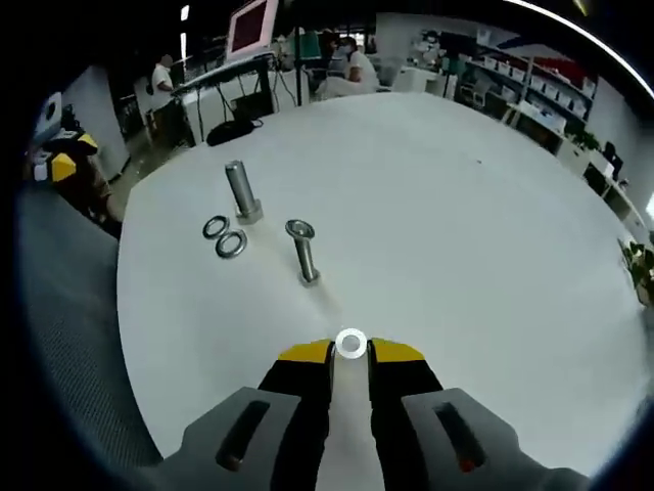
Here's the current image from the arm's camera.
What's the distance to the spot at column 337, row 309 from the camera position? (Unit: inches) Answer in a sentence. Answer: The z-distance from the camera to the spot at column 337, row 309 is 6.5 inches.
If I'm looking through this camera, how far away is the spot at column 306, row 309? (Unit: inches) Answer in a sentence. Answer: In camera coordinates, the spot at column 306, row 309 has a depth of 6.5 inches.
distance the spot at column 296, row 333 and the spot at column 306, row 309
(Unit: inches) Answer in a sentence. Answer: The distance of the spot at column 296, row 333 from the spot at column 306, row 309 is about 0.9 inches.
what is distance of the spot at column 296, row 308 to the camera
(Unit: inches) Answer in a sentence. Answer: By my estimate, the spot at column 296, row 308 is 6.5 inches from the camera.
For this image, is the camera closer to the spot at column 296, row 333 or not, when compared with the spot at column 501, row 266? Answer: Yep
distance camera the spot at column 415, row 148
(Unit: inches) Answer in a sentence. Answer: Along the camera's viewing axis, the spot at column 415, row 148 is 13.6 inches out.
